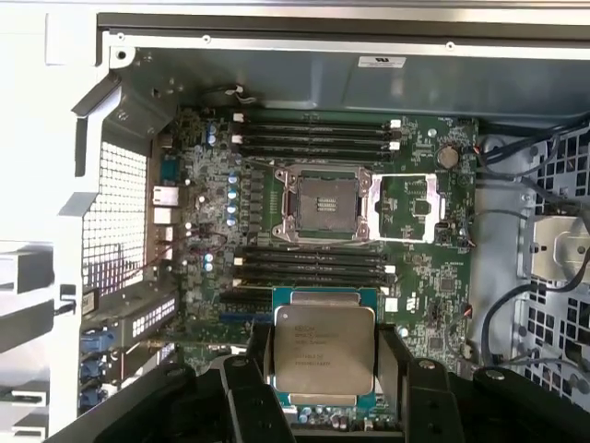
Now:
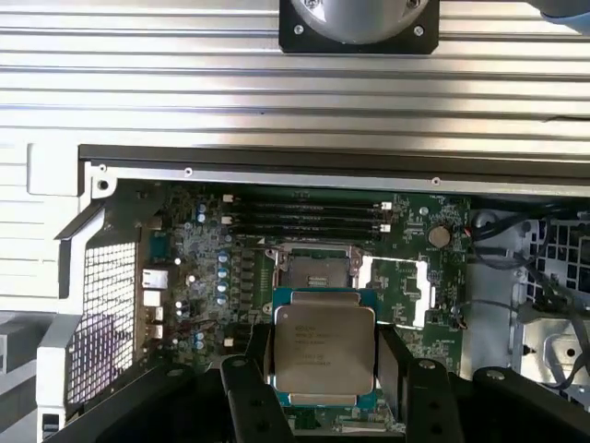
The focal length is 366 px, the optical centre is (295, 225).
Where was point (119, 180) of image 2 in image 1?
[137, 49]
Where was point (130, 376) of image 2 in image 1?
[141, 289]
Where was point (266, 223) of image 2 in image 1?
[276, 145]
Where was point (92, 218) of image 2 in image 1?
[109, 96]
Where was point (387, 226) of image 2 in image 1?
[396, 144]
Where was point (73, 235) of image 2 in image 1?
[89, 114]
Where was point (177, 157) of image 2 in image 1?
[195, 24]
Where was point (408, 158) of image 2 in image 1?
[423, 23]
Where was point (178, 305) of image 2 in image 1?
[188, 226]
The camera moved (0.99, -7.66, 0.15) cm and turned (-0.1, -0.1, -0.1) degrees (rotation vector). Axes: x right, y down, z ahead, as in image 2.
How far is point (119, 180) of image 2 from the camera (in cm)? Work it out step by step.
In image 1: (137, 49)
Lens distortion: small
With the camera's turn undone = (137, 49) rotated by (0.1, 0.1, 0.1) degrees = (138, 48)
Disparity in y = 48 - 180 = -132 px
Pixels from centre = 48 - 225 = -177 px
Depth = (focal length × move down - pixels from centre × move ahead) / disparity = (366 × (-7.66) - (-177) × 0.15) / (-132) = (-2803.56 - (-26.55)) / (-132) = -2777.01 / (-132) = 21.0 cm
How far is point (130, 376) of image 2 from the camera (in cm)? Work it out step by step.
In image 1: (141, 289)
Lens distortion: small
With the camera's turn undone = (141, 289) rotated by (0.1, 0.1, 0.1) degrees = (142, 288)
Disparity in y = 288 - 376 = -88 px
Pixels from centre = 288 - 225 = 63 px
Depth = (focal length × move down - pixels from centre × move ahead) / disparity = (366 × (-7.66) - 63 × 0.15) / (-88) = (-2803.56 - 9.45) / (-88) = -2813.01 / (-88) = 32.0 cm
